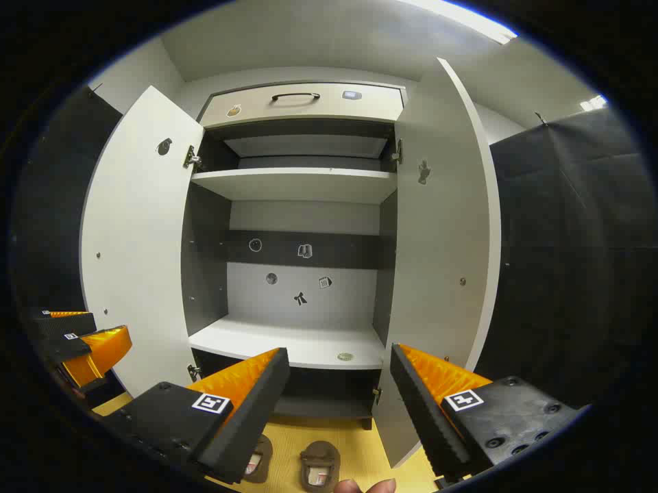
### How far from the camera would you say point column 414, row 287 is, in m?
0.310

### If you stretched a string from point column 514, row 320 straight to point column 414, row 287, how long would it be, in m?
0.801

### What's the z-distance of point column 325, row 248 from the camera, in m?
0.696

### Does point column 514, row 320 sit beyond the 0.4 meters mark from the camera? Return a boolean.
True

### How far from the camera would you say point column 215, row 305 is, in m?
0.599

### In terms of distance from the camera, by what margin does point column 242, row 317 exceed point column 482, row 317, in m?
0.523

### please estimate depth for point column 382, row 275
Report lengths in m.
0.603

